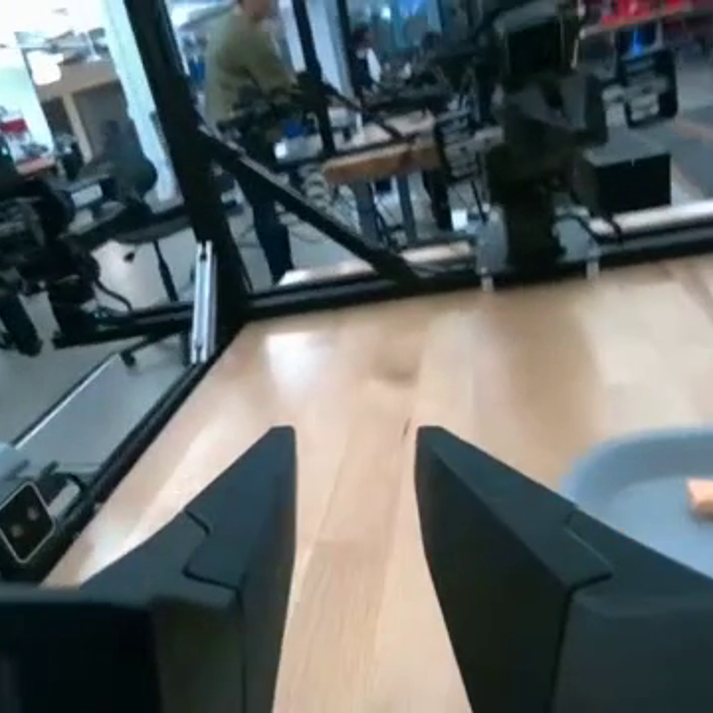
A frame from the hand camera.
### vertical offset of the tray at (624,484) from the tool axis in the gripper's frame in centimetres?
14.1 centimeters down

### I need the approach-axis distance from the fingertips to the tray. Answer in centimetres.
Around 21.8 centimeters

